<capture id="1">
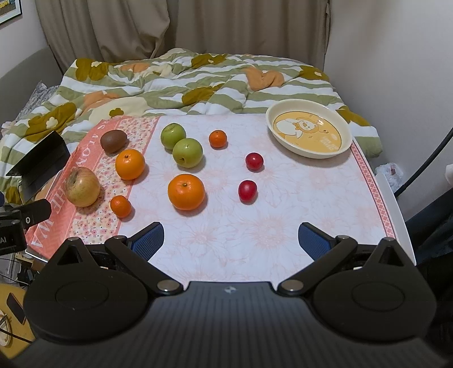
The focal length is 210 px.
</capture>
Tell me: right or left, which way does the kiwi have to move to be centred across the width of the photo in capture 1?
right
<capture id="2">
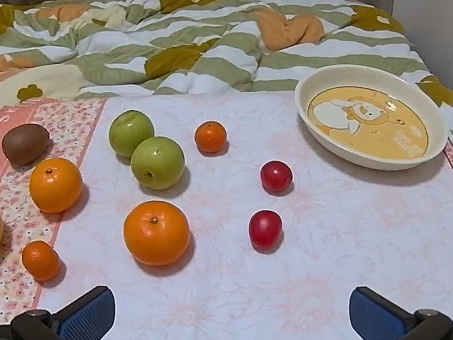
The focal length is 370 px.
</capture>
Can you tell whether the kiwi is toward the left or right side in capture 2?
left
